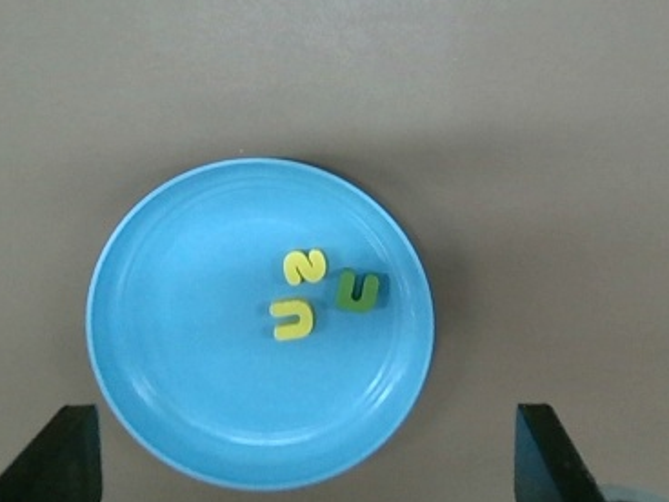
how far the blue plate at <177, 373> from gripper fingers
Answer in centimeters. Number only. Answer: 28
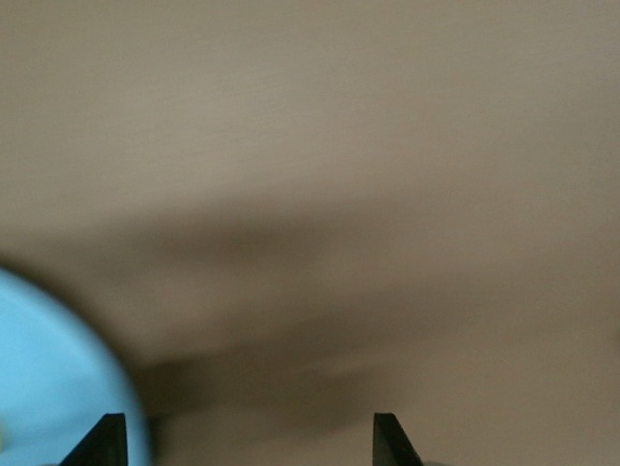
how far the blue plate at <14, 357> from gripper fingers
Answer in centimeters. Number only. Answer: 11
